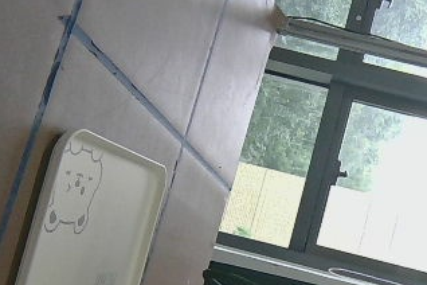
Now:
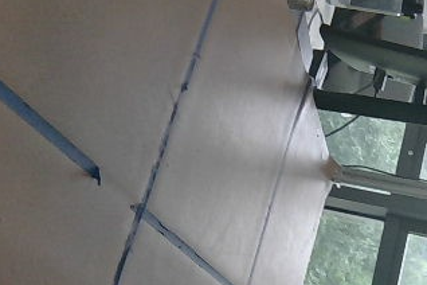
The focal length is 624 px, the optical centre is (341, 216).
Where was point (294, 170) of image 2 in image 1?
[237, 13]
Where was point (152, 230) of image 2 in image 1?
[83, 49]
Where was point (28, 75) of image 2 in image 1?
out of view
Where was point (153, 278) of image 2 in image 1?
[86, 102]
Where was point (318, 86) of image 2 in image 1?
out of view
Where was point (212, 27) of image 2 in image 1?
out of view
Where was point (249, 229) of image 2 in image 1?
[188, 67]
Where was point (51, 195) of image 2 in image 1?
out of view
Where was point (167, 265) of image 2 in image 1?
[100, 90]
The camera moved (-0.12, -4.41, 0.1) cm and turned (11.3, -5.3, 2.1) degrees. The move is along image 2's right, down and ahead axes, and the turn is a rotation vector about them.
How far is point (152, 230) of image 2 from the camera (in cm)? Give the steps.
Match in image 1: (83, 49)
Lens distortion: small
Corrected for the turn = (83, 49) rotated by (-11.3, 5.3, -2.1) degrees = (152, 187)
Disparity in y = 187 - 230 = -43 px
Pixels from centre = 187 - 216 = -29 px
Depth = (focal length · move down - pixels from centre · move ahead) / disparity = (624 · (-4.41) - (-29) · 0.1) / (-43) = (-2751.84 - (-2.9)) / (-43) = -2748.94 / (-43) = 63.9 cm
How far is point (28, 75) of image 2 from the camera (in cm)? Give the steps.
Match in image 1: out of view, so can't triangulate
Depth ≈ 41.5 cm
